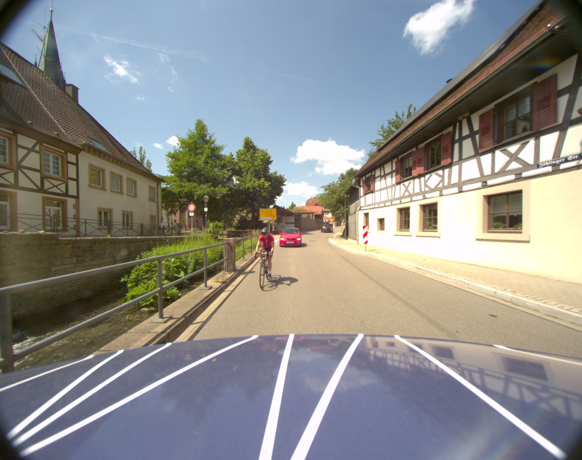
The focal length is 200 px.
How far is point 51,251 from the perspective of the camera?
534 centimetres

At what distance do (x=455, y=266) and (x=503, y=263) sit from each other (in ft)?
4.62

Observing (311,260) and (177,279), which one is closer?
(177,279)

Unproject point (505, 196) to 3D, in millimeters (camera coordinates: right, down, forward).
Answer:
(6006, -995, 5745)

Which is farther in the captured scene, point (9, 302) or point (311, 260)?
point (311, 260)

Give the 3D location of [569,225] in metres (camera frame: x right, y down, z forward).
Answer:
(6.13, -0.15, 4.52)

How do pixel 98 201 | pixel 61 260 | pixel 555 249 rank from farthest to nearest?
1. pixel 98 201
2. pixel 61 260
3. pixel 555 249

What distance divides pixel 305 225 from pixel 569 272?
3898 cm

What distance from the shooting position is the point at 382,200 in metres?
12.4

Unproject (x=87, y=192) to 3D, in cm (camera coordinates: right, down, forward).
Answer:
(-1347, -263, 1344)

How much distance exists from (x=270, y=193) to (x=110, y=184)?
63.6ft

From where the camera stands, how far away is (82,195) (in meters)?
13.1

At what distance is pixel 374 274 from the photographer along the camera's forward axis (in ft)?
22.6

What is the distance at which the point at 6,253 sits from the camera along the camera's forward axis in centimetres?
452

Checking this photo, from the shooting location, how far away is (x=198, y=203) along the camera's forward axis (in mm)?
23401

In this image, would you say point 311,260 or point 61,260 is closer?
point 61,260

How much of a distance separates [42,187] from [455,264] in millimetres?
19712

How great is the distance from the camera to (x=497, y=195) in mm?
5951

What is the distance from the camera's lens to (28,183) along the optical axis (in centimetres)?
1024

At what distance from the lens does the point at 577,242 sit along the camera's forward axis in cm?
440

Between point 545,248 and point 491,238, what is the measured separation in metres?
1.36

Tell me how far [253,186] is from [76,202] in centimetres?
1688

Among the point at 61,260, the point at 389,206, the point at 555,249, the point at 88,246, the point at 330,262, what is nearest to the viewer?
the point at 555,249
